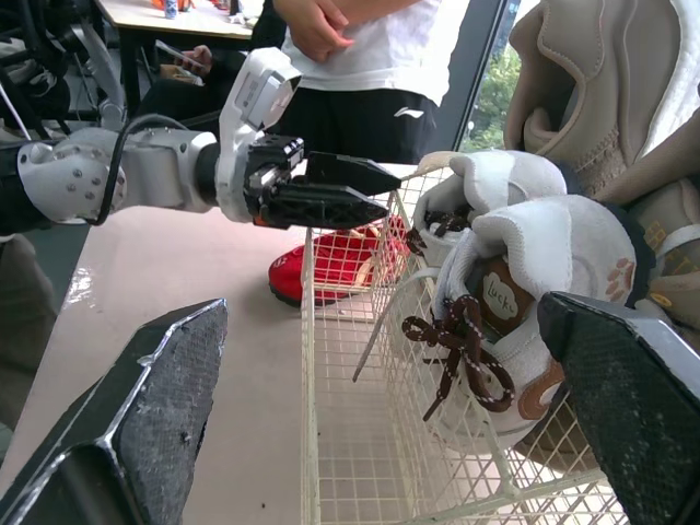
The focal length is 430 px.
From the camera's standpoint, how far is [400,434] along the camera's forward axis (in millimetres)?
310

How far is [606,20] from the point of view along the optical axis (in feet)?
0.701

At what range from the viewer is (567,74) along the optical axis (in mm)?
242

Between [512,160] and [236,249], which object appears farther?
[236,249]

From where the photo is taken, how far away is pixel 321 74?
0.830 m

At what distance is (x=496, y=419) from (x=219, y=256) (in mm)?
356

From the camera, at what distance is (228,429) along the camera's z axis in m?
0.297

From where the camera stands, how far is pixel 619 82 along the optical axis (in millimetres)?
218

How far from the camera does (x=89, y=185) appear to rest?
29.3 centimetres

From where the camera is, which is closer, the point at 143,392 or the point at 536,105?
the point at 143,392

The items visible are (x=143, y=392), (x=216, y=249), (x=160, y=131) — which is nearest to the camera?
(x=143, y=392)

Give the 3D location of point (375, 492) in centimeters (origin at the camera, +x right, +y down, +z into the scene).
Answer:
(1.8, 14.7, 27.5)

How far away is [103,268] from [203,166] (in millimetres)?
192

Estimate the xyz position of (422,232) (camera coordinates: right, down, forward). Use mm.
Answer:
(42, -19, 243)

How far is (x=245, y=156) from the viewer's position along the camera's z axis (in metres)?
0.285

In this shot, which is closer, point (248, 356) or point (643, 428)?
point (643, 428)

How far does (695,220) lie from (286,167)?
220 mm

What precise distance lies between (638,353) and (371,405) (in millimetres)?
278

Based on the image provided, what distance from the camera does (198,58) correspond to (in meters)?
1.282

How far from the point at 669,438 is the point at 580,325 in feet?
0.089

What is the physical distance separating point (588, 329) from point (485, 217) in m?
0.087

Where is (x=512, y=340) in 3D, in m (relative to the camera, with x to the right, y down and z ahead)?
(0.061, 0.028, 0.158)

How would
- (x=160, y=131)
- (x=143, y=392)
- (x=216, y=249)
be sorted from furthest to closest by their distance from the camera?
(x=216, y=249), (x=160, y=131), (x=143, y=392)
